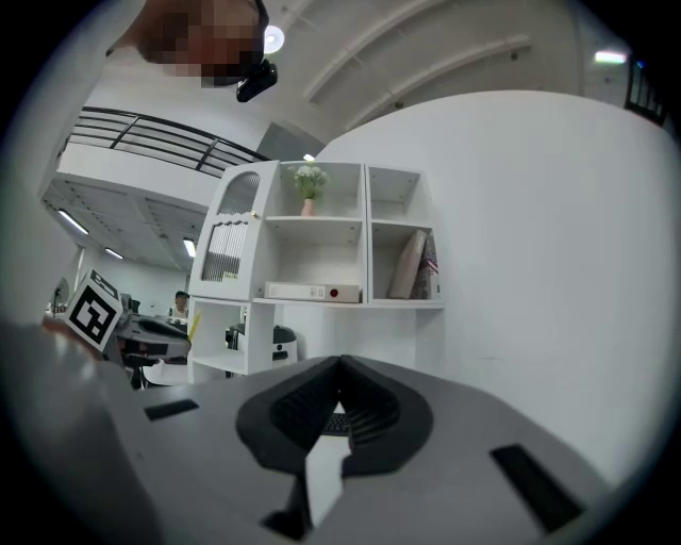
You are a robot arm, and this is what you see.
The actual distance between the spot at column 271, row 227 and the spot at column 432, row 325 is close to 776 millimetres.
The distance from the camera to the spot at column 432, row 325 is 583 millimetres.
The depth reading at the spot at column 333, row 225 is 619 millimetres.
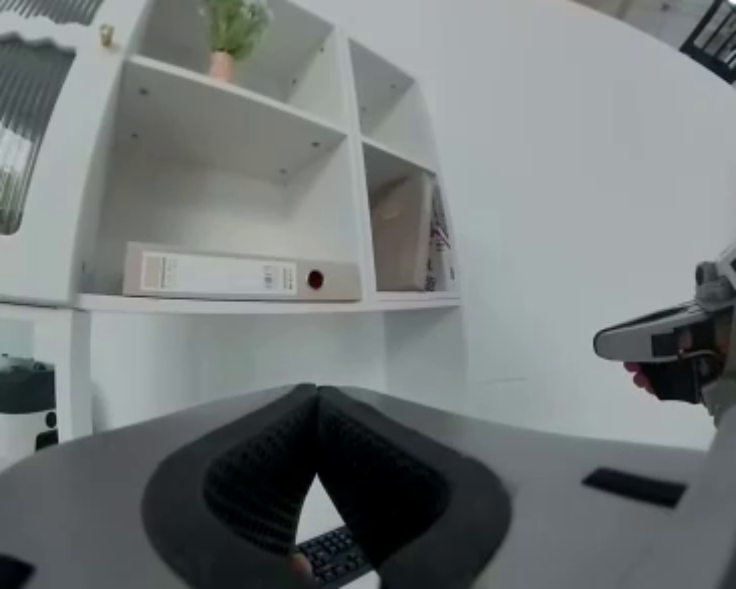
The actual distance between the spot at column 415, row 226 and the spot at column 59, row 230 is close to 584 millimetres.
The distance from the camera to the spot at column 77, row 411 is 223 millimetres.
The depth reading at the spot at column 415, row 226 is 621 millimetres.
